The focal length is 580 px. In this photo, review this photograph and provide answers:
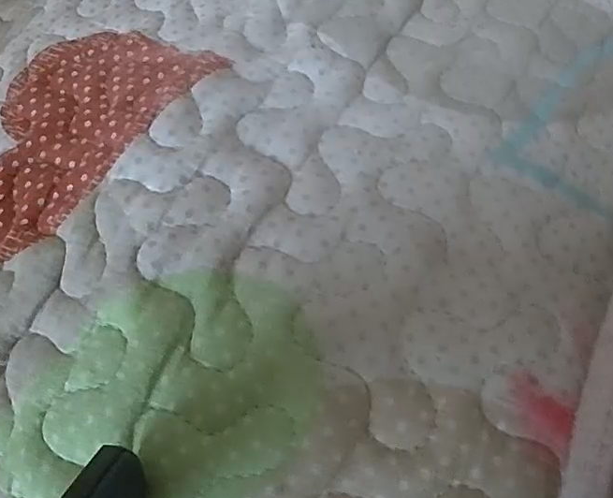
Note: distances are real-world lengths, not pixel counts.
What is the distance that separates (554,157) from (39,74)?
0.582 ft

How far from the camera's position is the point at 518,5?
19.1 cm

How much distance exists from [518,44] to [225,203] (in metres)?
0.114

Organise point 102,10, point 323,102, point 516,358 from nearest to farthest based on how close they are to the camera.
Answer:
point 516,358 < point 323,102 < point 102,10

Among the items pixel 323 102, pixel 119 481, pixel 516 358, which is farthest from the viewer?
pixel 323 102

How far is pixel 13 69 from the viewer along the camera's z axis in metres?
0.192

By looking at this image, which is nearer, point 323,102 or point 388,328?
point 388,328

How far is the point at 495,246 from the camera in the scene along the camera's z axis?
14.0 cm

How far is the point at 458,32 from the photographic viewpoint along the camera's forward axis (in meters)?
0.184

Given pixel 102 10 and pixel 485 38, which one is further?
pixel 102 10

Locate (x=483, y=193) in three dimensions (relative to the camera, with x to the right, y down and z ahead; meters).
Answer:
(0.047, -0.015, 0.149)

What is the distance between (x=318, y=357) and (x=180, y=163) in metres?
0.067

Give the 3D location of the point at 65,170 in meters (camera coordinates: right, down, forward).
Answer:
(-0.074, -0.024, 0.163)

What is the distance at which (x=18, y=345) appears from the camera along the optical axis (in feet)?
0.445

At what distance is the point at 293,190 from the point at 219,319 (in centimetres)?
4.1

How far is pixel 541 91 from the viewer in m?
0.168

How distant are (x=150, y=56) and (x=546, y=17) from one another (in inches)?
5.57

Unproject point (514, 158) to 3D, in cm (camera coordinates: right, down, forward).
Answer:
(5.8, -2.6, 15.5)

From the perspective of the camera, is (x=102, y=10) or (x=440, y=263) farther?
(x=102, y=10)

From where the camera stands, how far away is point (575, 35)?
181 mm

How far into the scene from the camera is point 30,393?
0.129 m

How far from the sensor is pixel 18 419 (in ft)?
0.413

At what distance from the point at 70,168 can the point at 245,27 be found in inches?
2.92
